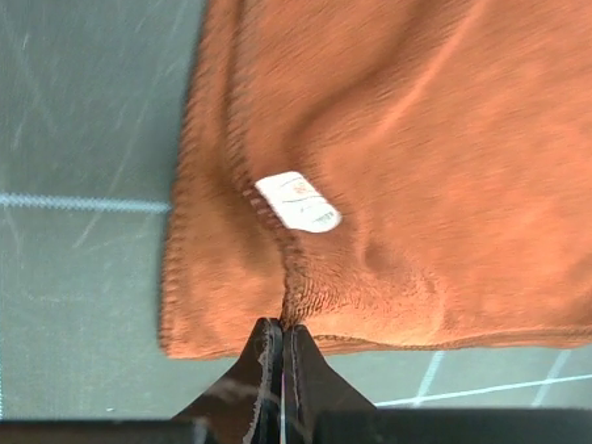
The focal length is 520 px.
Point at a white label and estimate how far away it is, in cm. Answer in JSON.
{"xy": [297, 201], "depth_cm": 17.8}
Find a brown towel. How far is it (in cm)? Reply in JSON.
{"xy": [498, 112], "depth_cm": 20.2}
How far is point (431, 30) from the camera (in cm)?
17.3
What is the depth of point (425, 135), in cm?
19.4
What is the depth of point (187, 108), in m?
0.163
